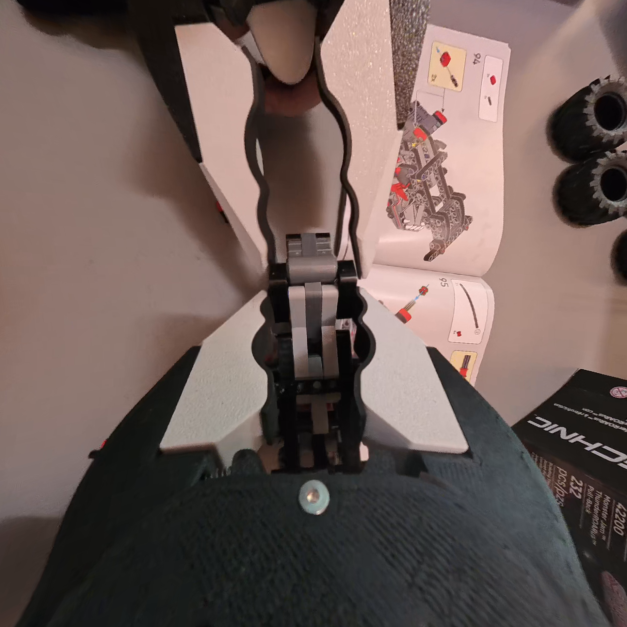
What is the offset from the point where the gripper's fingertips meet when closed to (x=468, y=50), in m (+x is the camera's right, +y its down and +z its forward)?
(0.127, -0.201, 0.063)

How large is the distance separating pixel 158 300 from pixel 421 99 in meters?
0.262

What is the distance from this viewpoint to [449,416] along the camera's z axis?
0.069m

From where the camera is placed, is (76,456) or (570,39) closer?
(76,456)

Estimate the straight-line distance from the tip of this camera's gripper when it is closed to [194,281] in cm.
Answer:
10.4

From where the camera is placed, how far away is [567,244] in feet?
0.770

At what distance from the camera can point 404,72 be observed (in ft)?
0.311

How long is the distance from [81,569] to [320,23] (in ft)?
0.579

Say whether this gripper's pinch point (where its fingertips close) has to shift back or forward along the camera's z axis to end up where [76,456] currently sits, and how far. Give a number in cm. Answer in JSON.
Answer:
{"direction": "forward", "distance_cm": 4.3}

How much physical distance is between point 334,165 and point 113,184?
0.167 meters

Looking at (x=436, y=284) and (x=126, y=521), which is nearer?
(x=126, y=521)

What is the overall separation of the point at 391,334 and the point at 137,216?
8.02 inches

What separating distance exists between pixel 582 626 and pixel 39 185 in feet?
1.018

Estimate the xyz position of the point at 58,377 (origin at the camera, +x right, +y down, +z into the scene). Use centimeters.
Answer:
(-18.7, 4.7, 19.3)

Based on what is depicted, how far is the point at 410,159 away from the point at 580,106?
0.455 feet

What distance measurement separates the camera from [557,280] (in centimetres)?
23.5

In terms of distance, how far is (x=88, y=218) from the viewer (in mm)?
192

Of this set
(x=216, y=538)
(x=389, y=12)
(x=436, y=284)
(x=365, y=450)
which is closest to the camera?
(x=216, y=538)

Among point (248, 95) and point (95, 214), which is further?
point (95, 214)

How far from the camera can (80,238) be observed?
0.191m

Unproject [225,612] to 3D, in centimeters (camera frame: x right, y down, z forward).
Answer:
(-1.3, 4.3, 3.7)

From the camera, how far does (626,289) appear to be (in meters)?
0.243

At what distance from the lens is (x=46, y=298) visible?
0.190 meters

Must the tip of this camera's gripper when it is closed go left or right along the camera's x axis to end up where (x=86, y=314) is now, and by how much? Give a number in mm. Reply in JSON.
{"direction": "left", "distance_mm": 167}

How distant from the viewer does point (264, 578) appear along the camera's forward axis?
0.040 metres

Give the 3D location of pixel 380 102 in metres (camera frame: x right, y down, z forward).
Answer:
(0.025, -0.079, 0.098)

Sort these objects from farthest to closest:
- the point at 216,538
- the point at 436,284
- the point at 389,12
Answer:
the point at 436,284
the point at 389,12
the point at 216,538
